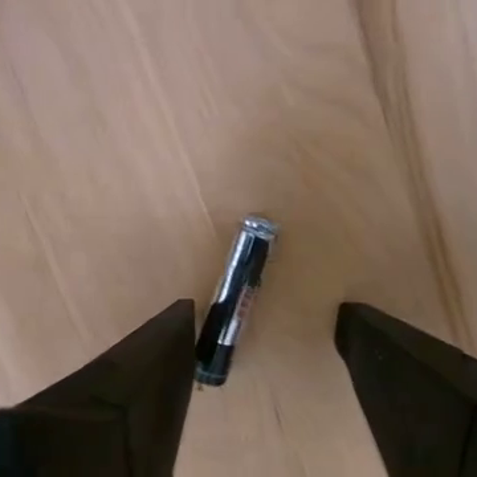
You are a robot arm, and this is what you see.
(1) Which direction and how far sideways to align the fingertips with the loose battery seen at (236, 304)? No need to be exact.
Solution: Estimate: 1 centimetre left.
